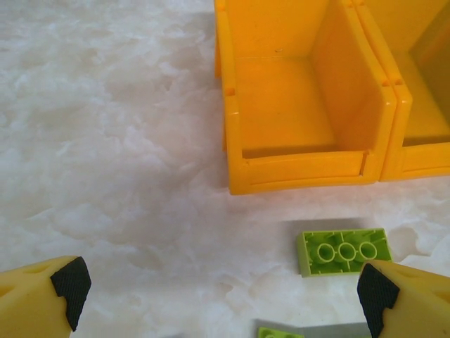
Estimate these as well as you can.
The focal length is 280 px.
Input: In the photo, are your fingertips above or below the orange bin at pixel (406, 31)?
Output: below
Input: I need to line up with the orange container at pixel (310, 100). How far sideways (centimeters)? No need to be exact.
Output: right: 9 centimeters
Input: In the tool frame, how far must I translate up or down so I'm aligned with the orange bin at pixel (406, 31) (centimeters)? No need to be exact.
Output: up: 8 centimeters
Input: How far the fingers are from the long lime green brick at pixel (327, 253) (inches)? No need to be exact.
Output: approx. 6 inches
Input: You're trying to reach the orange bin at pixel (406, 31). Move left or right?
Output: right
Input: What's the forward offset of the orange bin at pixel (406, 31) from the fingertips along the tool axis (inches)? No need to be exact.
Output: approx. 10 inches
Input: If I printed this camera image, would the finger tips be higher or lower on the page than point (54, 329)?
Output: higher
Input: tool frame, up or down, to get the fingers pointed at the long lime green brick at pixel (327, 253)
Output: down
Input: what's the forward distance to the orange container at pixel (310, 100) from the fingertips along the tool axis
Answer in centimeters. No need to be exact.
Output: approx. 22 centimeters
